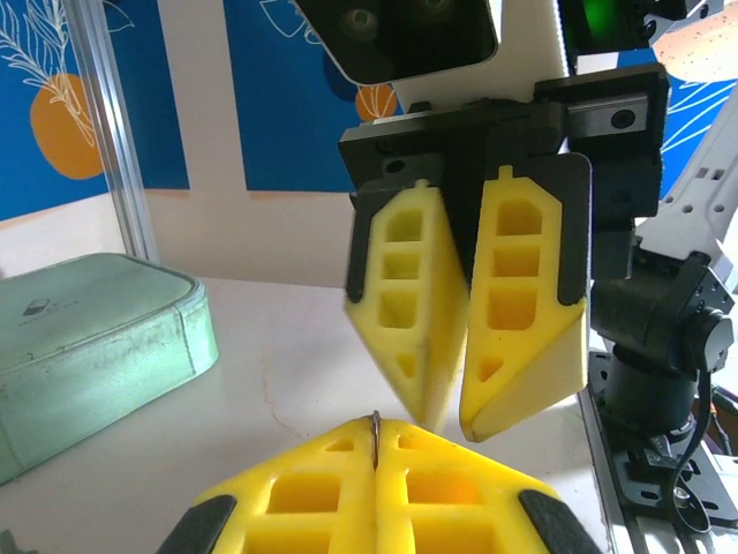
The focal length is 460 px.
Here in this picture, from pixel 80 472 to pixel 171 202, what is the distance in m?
0.554

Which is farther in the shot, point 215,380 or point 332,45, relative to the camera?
point 215,380

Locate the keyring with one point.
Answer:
(376,429)

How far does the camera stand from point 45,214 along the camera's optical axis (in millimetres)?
685

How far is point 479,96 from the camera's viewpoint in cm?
14.1

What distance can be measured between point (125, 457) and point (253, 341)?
19.6cm

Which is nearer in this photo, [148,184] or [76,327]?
[76,327]

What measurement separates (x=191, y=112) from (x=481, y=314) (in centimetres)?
76.0

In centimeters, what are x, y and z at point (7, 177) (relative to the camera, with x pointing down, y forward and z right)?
(-13.9, 62.8, -50.7)

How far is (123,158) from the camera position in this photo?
2.576 ft

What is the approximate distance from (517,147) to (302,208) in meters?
0.648

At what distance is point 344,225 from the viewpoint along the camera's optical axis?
73.7 cm

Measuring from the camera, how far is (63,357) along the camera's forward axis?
36.4 cm

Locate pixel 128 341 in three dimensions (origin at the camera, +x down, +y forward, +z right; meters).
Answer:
(0.058, 0.403, -0.216)

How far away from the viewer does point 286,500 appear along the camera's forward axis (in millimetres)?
73

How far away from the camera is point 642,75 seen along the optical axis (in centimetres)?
11.9

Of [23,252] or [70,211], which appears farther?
[70,211]

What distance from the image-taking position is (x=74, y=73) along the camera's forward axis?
0.711 metres
